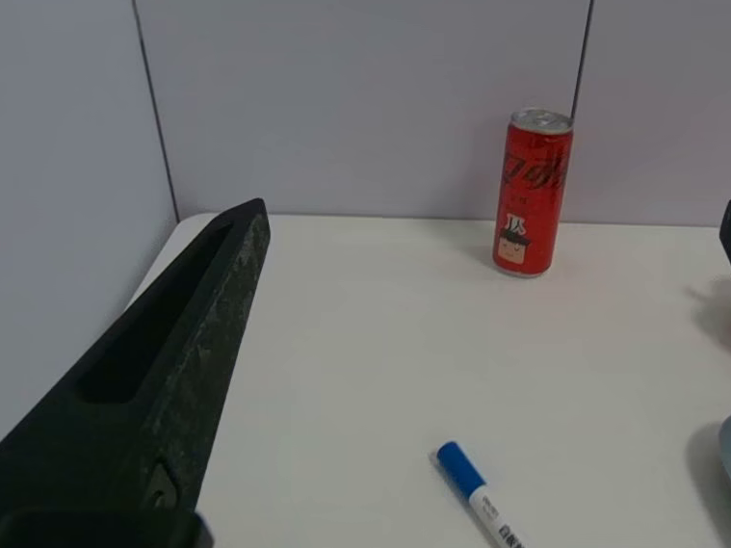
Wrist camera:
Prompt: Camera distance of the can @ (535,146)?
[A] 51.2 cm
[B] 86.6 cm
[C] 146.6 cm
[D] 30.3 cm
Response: [A]

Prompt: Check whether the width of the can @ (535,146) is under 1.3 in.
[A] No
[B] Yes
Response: [A]

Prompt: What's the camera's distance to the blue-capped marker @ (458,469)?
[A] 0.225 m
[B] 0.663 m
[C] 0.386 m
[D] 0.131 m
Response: [C]

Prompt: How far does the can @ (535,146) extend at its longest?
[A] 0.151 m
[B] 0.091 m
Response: [A]

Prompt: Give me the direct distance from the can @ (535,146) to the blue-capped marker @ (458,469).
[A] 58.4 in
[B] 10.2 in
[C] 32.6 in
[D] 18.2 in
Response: [B]

